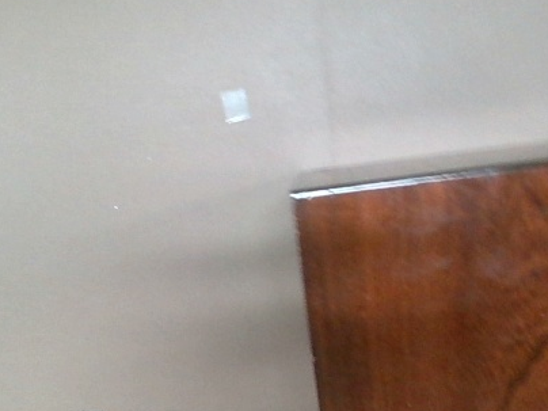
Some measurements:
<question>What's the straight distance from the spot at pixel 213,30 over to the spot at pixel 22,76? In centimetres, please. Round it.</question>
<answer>It's about 21 cm.</answer>
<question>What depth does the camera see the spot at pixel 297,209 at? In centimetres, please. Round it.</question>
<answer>About 34 cm.</answer>
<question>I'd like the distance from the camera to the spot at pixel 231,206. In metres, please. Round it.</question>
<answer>Looks like 0.55 m.</answer>
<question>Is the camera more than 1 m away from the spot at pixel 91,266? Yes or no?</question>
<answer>No</answer>
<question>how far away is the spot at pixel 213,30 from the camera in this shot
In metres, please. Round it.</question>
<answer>The camera is 0.53 m from the spot at pixel 213,30.</answer>
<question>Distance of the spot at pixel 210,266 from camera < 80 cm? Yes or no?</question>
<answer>Yes</answer>
